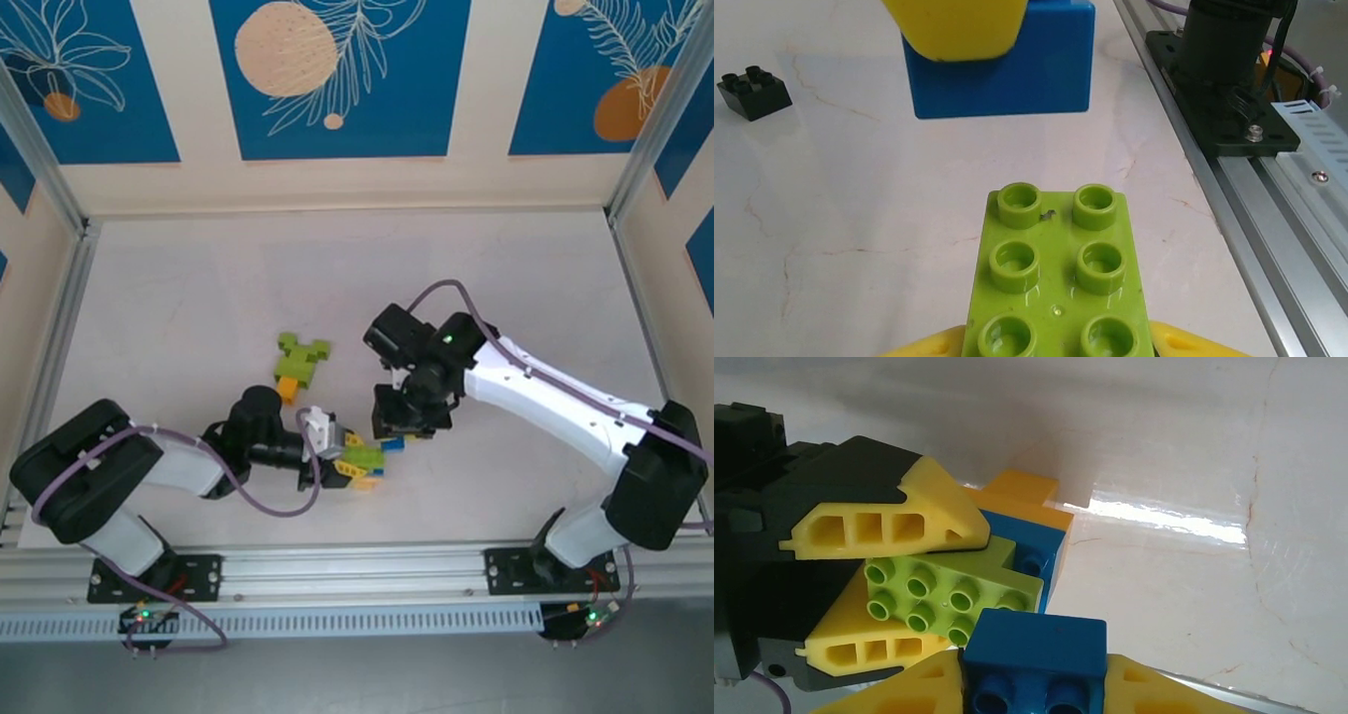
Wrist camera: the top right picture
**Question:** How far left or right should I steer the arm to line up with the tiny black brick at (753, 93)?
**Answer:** 0.209 metres to the left

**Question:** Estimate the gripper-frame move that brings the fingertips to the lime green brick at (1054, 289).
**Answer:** 0.001 metres to the left, then 0.023 metres up, then 0.009 metres back

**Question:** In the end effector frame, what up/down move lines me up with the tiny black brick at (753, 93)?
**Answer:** 0.009 metres up

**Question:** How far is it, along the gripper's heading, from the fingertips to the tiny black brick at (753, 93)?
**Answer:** about 0.218 metres

